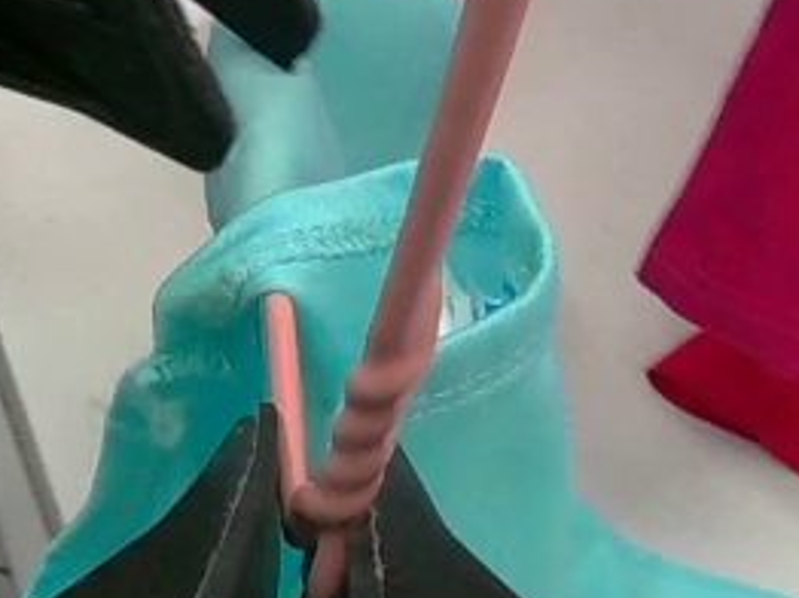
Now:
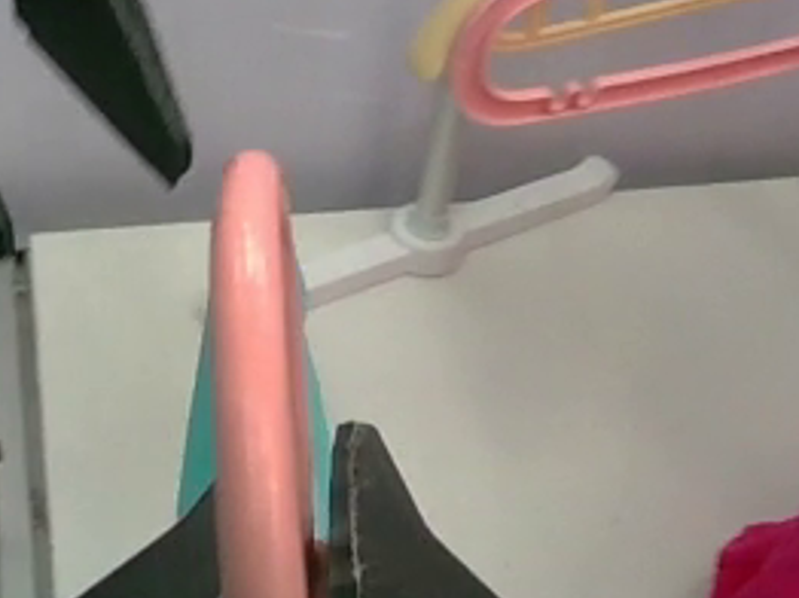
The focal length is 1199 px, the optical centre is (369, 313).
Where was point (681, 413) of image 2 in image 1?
[662, 25]
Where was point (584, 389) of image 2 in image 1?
[547, 31]
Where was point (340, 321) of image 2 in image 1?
hidden
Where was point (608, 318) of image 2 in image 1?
out of view
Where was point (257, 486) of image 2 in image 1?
moved
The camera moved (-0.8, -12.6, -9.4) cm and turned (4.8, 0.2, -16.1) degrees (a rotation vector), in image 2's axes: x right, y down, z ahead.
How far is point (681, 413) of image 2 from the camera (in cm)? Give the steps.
Same point in image 1: (662, 25)
Lens distortion: small
With the camera's turn undone = (662, 25) rotated by (-4.8, -0.2, 16.1) degrees = (707, 218)
Disparity in y = 218 - 413 = -195 px
Pixels from centre = 218 - 313 = -95 px
Depth = (focal length * move down - pixels from centre * move ahead) / disparity = (1199 * (-12.6) - (-95) * (-9.4)) / (-195) = (-15107.4 - 893) / (-195) = -16000.4 / (-195) = 82.1 cm
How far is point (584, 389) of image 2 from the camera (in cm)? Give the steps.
Same point in image 1: (547, 31)
Lens distortion: small
With the camera's turn undone = (547, 31) rotated by (-4.8, -0.2, 16.1) degrees = (597, 193)
Disparity in y = 193 - 389 = -196 px
Pixels from centre = 193 - 313 = -120 px
Depth = (focal length * move down - pixels from centre * move ahead) / disparity = (1199 * (-12.6) - (-120) * (-9.4)) / (-196) = (-15107.4 - 1128) / (-196) = -16235.4 / (-196) = 82.8 cm
